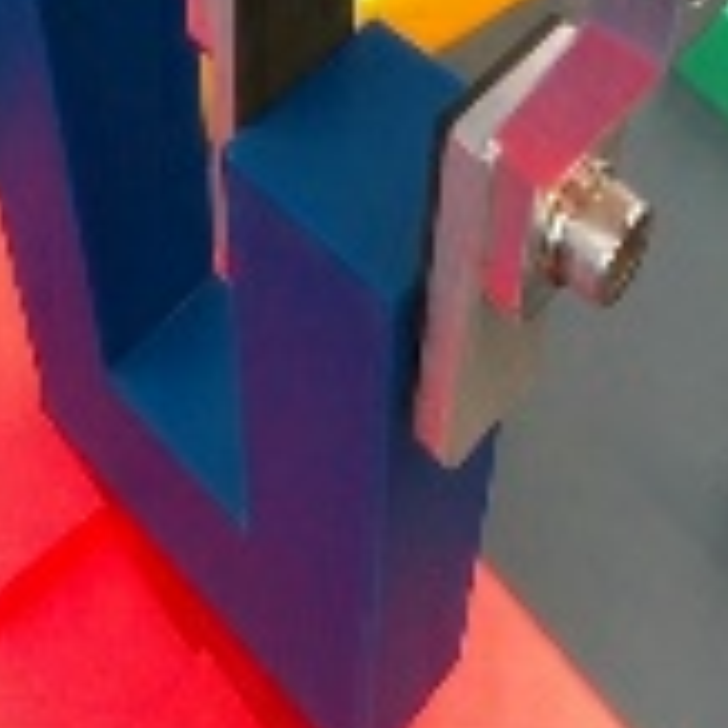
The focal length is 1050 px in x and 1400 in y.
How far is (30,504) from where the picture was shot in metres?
0.26

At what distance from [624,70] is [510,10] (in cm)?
36.4

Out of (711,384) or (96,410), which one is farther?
(711,384)

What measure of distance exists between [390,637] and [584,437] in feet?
0.60

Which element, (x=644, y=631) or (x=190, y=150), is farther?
(x=644, y=631)

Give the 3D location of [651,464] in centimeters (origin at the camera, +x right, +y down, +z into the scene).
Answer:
(9.4, 2.5, 34.9)

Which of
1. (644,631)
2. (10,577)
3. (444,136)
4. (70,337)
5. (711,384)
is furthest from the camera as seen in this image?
(711,384)

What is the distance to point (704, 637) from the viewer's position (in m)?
0.32

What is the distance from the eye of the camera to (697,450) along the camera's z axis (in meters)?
0.35

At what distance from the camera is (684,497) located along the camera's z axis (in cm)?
34.3

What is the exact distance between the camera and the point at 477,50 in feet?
1.49

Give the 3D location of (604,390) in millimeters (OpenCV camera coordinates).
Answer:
(82, 7, 364)

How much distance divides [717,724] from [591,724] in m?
0.08

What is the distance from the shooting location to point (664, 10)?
11.3 cm

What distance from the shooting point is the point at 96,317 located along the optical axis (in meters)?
0.21

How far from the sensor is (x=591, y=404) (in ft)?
1.18

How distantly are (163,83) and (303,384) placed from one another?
0.06 metres

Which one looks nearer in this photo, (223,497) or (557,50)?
(557,50)

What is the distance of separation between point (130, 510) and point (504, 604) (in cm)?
9.1

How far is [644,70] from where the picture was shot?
0.390 ft

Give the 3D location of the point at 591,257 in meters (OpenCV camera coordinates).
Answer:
(0.025, -0.009, 0.119)

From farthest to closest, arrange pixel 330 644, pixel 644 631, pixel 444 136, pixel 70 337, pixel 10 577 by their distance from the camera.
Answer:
pixel 644 631, pixel 10 577, pixel 70 337, pixel 330 644, pixel 444 136

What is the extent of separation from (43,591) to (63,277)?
0.247 feet
